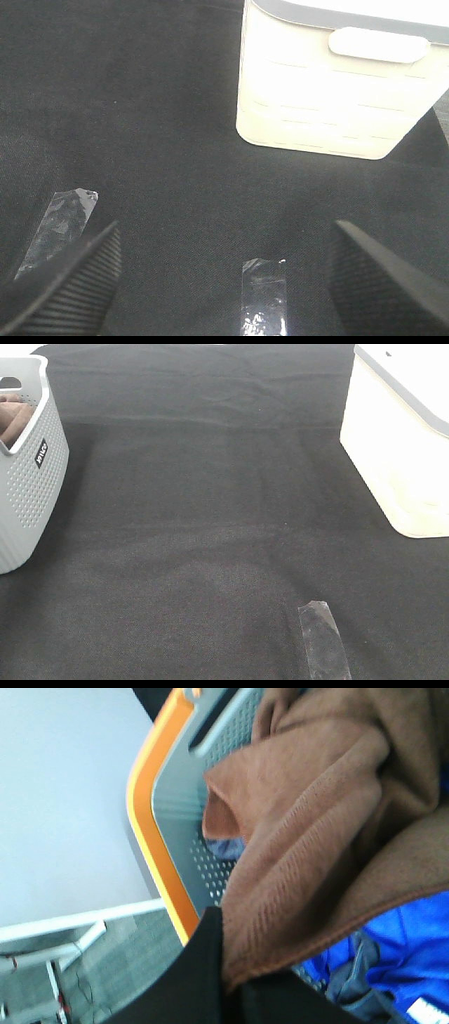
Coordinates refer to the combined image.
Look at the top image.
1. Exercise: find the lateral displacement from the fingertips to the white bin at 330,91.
11.8 centimeters right
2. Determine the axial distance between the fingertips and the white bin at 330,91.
27.2 centimeters
